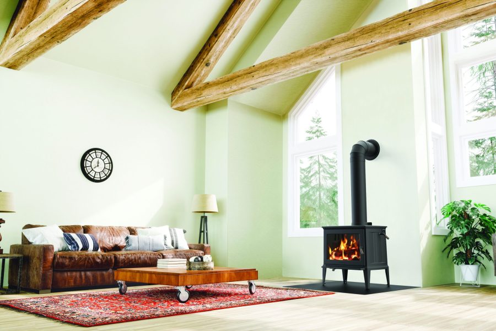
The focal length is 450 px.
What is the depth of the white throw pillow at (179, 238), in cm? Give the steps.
Endpoints: (176, 227), (180, 249)
True span ≈ 31.0 cm
Span in pixels = √((180 - 176)² + (249 - 227)²) = 22 px
Distance = focal length × true span / span in pixels = 450 × 31.0 / 22 = 634.1 cm
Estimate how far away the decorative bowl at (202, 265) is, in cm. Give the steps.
Endpoints: (186, 266), (214, 265)
True span ≈ 26.4 cm
Span in pixels = √((214 - 186)² + (266 - 265)²) = 28 px
Distance = focal length × true span / span in pixels = 450 × 26.4 / 28 = 424.3 cm
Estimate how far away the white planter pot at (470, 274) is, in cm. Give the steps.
Endpoints: (460, 273), (479, 273)
True span ≈ 24.3 cm
Span in pixels = 479 - 460 = 19 px
Distance = focal length × true span / span in pixels = 450 × 24.3 / 19 = 575.5 cm
